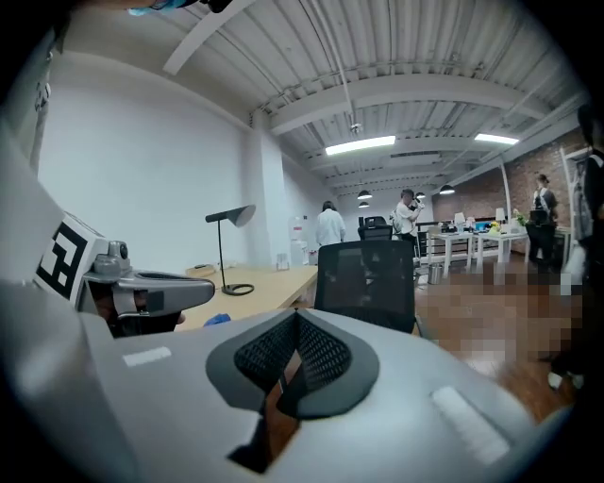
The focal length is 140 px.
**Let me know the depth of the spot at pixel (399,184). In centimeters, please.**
Approx. 423.6 cm.

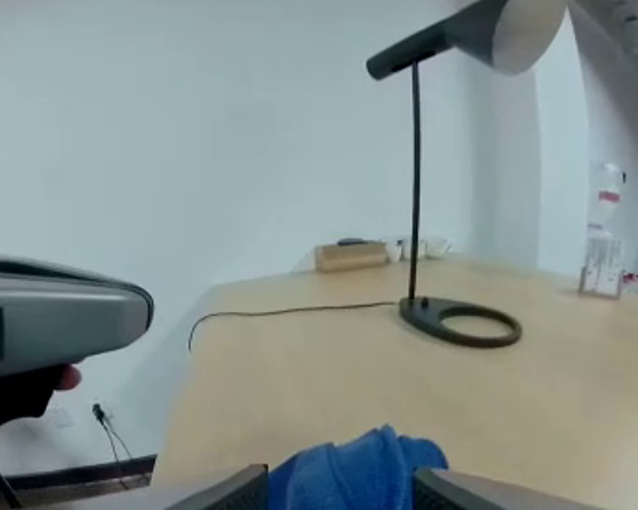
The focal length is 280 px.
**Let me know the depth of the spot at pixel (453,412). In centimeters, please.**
Approx. 20.2 cm.

